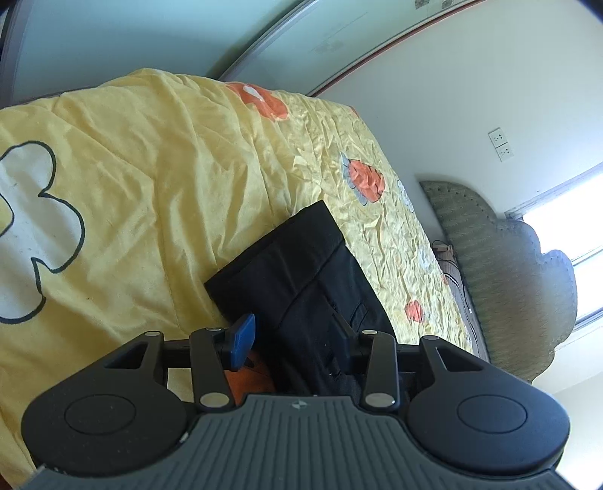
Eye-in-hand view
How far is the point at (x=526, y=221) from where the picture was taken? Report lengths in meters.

Estimated at 1.22 m.

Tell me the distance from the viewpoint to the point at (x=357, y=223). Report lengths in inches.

The depth is 16 in.

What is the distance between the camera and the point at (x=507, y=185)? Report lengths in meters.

Close to 1.19 m.

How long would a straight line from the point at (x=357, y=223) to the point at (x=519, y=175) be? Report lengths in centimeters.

They're about 139 cm apart.

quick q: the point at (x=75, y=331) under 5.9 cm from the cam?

no

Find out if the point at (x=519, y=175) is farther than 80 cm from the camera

yes

